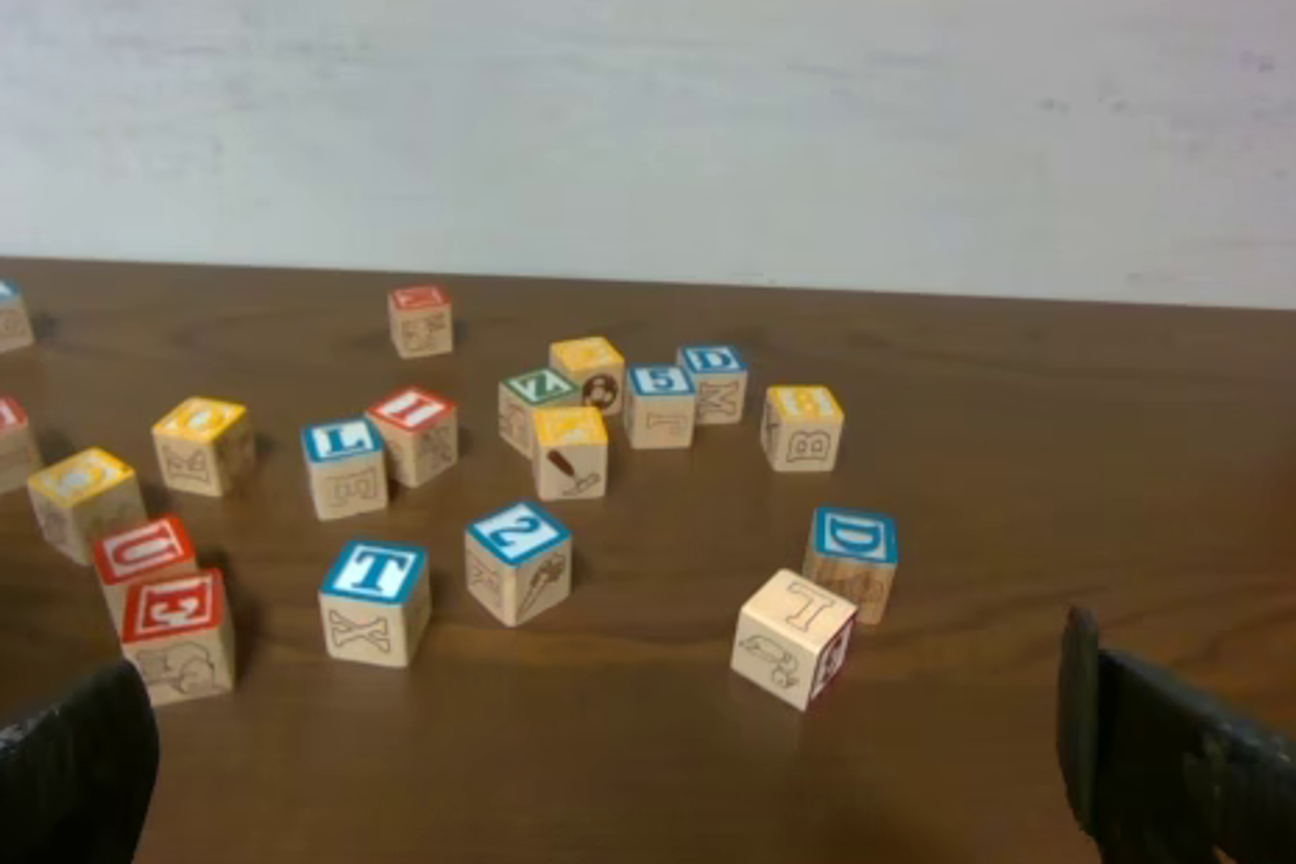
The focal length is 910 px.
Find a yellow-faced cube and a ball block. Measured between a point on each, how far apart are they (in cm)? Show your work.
Yellow-faced cube: at (202, 433), depth ≈ 38.5 cm
Ball block: at (374, 600), depth ≈ 30.3 cm
Gap across the image ≈ 10.9 cm
Depth gap = 38.5 − 30.3 = 8.2 cm
Straight-line distance = √(gap across the image² + depth gap²) = √(10.9² + 8.2²) = 13.6 cm
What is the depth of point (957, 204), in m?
0.604
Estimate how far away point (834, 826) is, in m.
0.274
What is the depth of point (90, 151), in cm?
57.8
